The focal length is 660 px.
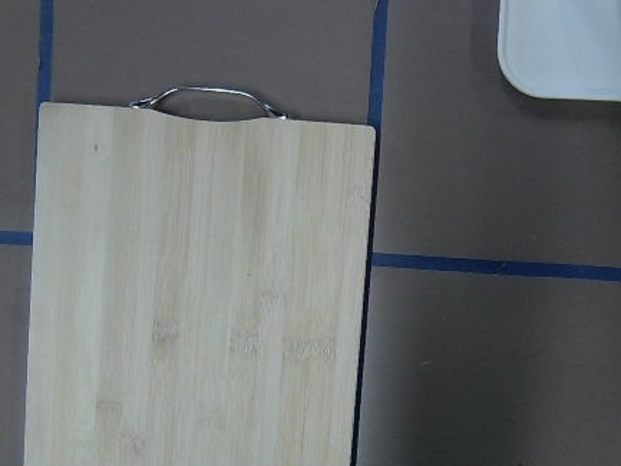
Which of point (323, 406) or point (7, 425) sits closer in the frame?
point (323, 406)

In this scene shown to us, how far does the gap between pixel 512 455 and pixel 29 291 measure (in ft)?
1.245

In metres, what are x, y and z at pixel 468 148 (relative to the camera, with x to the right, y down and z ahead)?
(0.113, -0.061, 0.476)

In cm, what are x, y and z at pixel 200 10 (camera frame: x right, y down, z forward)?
(-7.8, -15.9, 49.4)

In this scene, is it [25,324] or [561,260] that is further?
[25,324]

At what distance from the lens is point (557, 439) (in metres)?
0.470

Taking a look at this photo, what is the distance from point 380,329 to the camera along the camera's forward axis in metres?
0.484

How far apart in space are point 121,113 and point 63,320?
0.512 ft

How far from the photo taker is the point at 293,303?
48.2 centimetres

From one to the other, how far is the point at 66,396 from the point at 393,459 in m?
0.247

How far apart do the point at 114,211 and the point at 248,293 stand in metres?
0.114

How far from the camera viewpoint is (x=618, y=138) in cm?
46.4

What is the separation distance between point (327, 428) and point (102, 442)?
6.59 inches

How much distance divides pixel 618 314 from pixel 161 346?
333 millimetres

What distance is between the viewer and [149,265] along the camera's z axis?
0.491m

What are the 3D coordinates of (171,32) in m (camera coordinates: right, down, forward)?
(-0.099, -0.144, 0.497)

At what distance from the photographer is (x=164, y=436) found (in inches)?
19.33

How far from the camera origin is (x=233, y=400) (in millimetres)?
486

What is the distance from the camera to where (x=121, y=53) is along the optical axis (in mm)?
501

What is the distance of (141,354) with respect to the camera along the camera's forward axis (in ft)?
1.615
